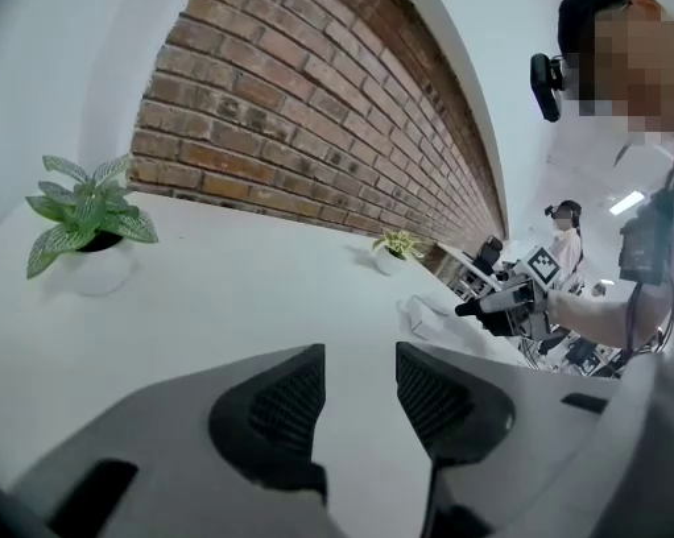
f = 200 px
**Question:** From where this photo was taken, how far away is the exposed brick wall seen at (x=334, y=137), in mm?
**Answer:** Estimated at 489 millimeters.

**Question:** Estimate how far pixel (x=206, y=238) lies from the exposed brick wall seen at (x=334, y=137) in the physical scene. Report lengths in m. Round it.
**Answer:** About 0.45 meters apart.

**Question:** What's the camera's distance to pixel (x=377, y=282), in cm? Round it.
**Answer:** 33 centimeters.

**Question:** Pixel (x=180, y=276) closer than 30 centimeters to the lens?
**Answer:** yes

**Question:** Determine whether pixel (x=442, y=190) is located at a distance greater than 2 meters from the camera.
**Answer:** no

